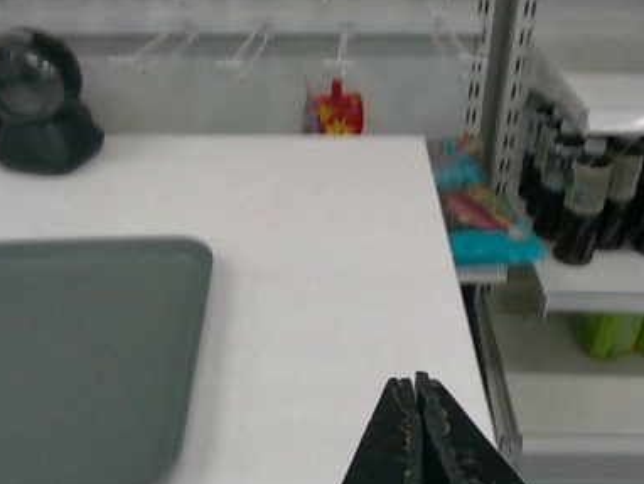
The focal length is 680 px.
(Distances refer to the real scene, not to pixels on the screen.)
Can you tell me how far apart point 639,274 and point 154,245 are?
31.86 inches

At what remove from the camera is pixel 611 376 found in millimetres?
1232

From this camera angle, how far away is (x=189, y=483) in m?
0.381

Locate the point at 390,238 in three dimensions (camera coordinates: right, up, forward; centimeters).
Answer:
(6.0, 0.3, 59.2)

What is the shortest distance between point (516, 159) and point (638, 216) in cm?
25.7

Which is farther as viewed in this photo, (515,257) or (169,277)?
(515,257)

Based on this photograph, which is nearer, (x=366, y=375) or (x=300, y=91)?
(x=366, y=375)

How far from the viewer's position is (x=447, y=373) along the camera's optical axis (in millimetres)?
453

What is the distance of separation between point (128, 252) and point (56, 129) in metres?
0.206

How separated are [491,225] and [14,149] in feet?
2.098

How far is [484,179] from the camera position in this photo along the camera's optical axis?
111.0 centimetres

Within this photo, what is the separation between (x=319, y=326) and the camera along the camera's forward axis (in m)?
0.494

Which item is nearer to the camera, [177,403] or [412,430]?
[412,430]

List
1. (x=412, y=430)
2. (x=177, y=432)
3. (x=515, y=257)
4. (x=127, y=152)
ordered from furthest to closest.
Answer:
(x=515, y=257) → (x=127, y=152) → (x=177, y=432) → (x=412, y=430)

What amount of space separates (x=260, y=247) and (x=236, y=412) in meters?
0.188

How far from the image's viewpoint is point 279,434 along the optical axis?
16.10 inches

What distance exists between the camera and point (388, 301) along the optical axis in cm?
51.8

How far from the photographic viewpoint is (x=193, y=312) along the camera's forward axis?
0.497 metres

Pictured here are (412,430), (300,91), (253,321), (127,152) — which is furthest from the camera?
(300,91)

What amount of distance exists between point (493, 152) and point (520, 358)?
0.395 meters

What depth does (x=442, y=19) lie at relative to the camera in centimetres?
112.3

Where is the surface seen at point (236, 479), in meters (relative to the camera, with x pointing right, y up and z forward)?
(-0.048, -0.135, 0.382)

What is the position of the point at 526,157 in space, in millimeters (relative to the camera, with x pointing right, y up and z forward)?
(373, 153, 1213)
